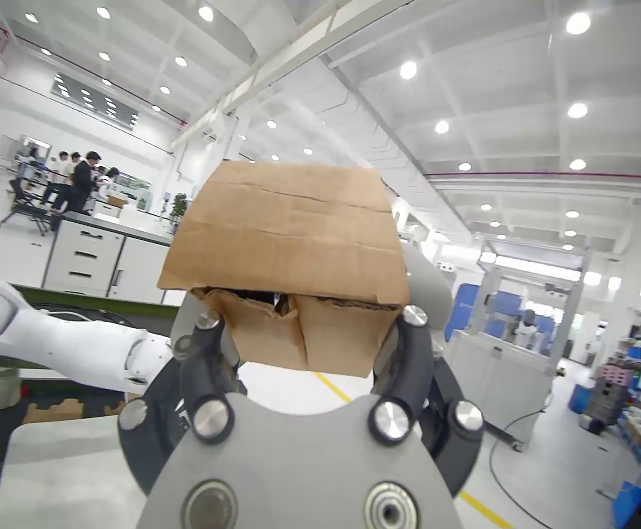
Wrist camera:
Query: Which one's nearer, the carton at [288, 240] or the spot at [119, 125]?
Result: The carton at [288, 240].
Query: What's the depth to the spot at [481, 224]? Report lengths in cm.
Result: Around 759.2 centimetres.
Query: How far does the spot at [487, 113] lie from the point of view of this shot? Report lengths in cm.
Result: Around 424.3 centimetres.
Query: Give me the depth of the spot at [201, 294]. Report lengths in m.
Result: Around 0.081 metres.
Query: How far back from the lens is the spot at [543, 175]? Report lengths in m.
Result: Around 4.862 metres.
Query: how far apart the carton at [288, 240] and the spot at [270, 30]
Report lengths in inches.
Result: Around 229.0 inches.
